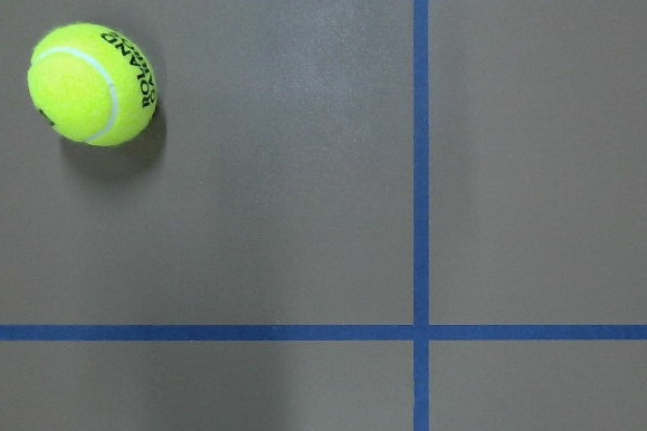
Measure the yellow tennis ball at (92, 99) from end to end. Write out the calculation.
Actual size ≈ 6.6 cm
Edge pixels: (92, 24), (92, 144)
Size in pixels = 144 - 24 = 120 px
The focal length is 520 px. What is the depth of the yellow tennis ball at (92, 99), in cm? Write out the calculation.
Distance from the camera = focal length × actual size / size in pixels = 520 × 6.6 / 120 = 28.6 cm
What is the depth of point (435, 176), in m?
0.345
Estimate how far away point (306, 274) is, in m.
0.339
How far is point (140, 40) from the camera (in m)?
0.340
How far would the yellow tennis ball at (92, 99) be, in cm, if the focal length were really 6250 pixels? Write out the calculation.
Distance from the camera = focal length × actual size / size in pixels = 6250 × 6.6 / 120 = 343.8 cm
